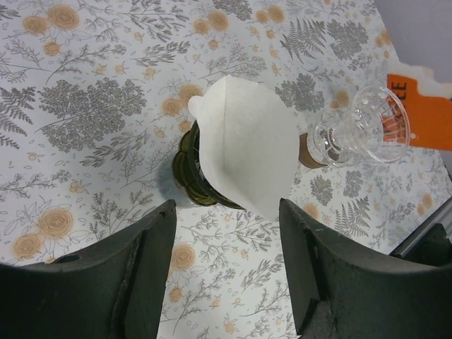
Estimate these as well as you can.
Set the gripper width for the white paper coffee filter at (248, 133): how wide is it? (Unit: cm) Reply in plain English. The white paper coffee filter at (248, 133): about 8.7 centimetres.
